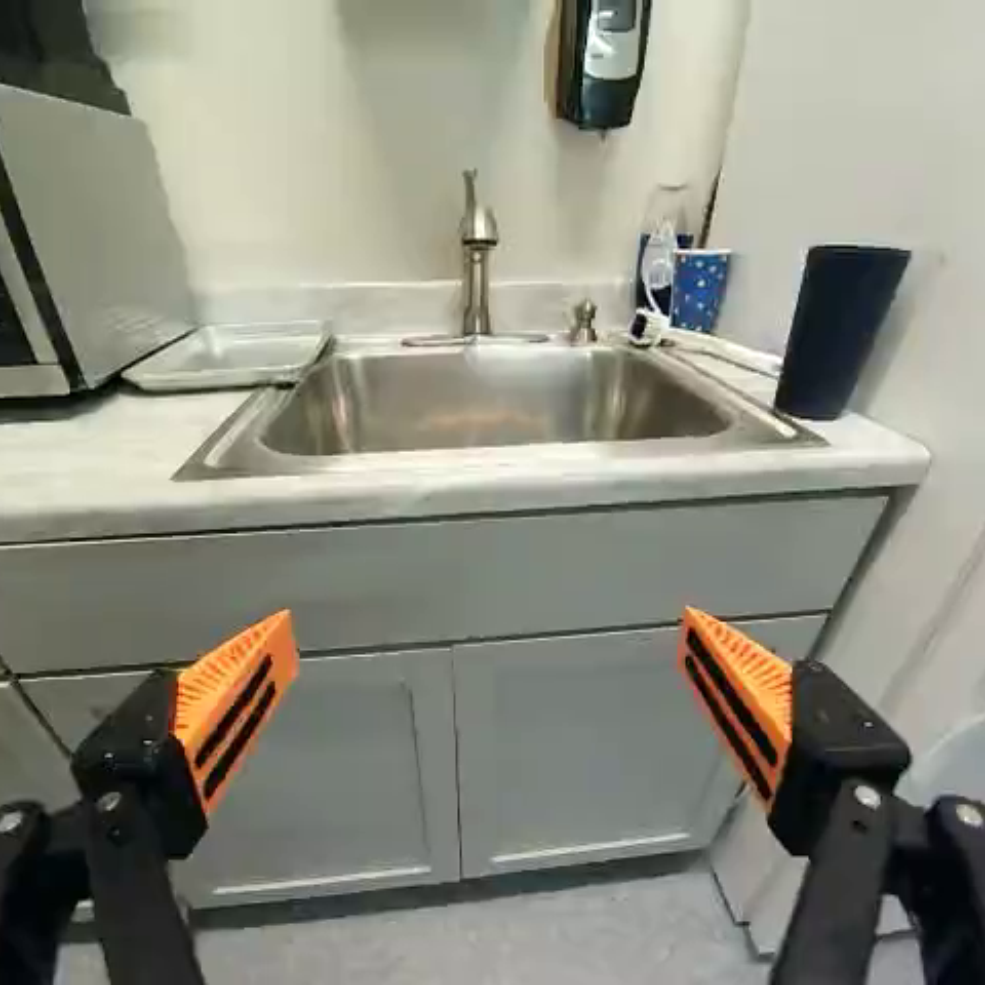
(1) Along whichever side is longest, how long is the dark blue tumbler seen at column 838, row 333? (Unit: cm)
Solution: Estimated 16.9 cm.
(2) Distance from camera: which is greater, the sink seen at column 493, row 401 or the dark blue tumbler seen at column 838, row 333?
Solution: The sink is deeper.
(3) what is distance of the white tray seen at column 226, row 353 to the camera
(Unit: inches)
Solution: About 30.7 in.
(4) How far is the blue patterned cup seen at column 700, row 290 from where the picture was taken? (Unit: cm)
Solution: The camera is 79.6 cm from the blue patterned cup seen at column 700, row 290.
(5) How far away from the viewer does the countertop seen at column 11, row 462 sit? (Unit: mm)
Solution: Somewhere near 467 mm.
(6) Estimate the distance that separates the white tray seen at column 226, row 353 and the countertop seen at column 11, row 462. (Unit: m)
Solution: 0.376 m
